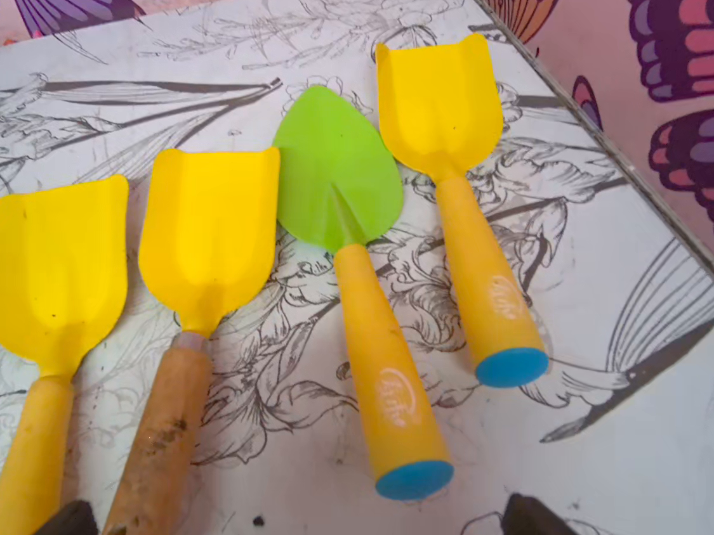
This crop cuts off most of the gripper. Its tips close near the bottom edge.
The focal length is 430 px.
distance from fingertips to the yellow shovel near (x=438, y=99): 23 cm
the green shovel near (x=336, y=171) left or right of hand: right
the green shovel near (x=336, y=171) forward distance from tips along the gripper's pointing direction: 18 cm
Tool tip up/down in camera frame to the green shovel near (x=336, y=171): up
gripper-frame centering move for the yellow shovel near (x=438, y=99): 8 cm to the right; 6 cm up
